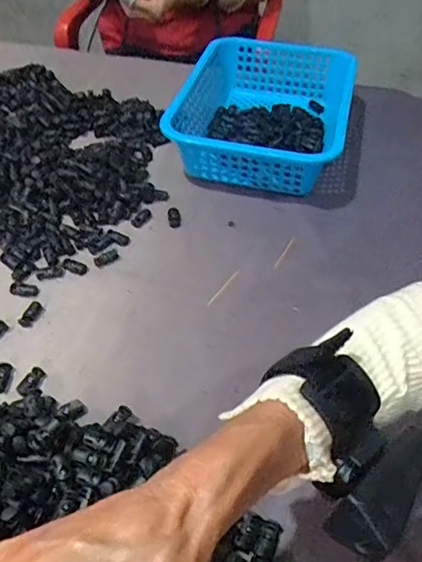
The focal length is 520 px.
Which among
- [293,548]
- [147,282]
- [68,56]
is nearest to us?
[293,548]

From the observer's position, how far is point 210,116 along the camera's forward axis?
0.77 metres

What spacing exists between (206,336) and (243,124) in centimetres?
37.5

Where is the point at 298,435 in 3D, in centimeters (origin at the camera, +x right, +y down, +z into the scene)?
(4.0, 7.0, 23.5)

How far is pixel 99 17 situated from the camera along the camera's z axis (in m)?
1.08

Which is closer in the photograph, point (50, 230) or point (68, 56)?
point (50, 230)

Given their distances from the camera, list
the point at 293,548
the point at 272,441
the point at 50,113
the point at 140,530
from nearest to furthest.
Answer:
the point at 140,530 → the point at 272,441 → the point at 293,548 → the point at 50,113

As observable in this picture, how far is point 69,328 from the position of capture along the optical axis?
0.52 m

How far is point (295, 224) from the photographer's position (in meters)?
0.62

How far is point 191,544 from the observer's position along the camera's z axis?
7.47 inches

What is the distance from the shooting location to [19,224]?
23.60 inches

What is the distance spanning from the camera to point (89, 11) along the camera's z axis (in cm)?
104.5

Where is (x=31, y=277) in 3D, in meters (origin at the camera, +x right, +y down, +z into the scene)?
(-0.192, -0.004, 0.555)

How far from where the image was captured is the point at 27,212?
619 millimetres

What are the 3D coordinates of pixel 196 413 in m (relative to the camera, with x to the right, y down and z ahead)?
(-0.012, 0.118, 0.457)

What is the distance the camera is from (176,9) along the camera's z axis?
3.066ft

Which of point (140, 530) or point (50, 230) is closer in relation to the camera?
point (140, 530)

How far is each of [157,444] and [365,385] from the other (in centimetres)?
21.3

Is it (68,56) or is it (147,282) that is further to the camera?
(68,56)

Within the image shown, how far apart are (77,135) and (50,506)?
0.52 m

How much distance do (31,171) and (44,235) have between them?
0.10 metres

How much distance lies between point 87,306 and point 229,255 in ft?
0.54

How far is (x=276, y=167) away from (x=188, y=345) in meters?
0.26
